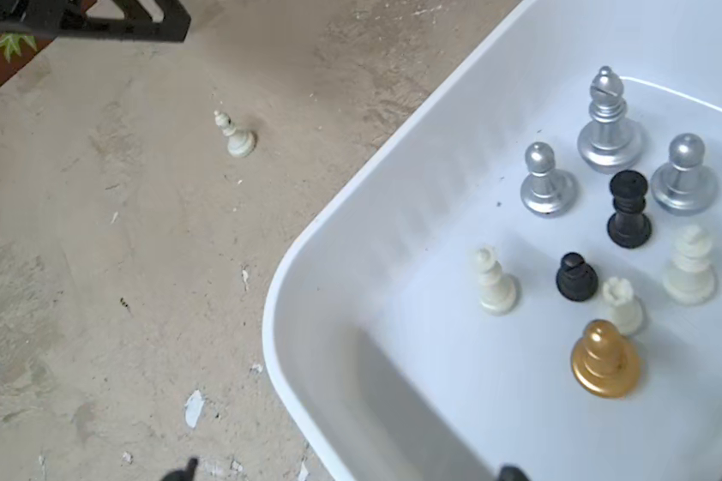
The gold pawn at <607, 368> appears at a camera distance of 23 cm.
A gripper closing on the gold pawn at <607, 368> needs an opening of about 3 cm.
